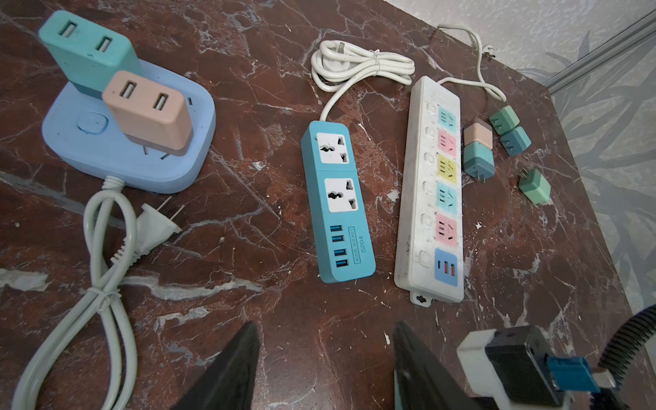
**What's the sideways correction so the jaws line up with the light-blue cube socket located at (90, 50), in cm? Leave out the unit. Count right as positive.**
-15

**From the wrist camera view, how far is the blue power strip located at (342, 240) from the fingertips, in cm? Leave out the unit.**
13

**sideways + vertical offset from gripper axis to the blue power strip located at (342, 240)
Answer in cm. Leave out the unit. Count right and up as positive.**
[2, -4]

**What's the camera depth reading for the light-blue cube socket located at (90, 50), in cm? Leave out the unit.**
14

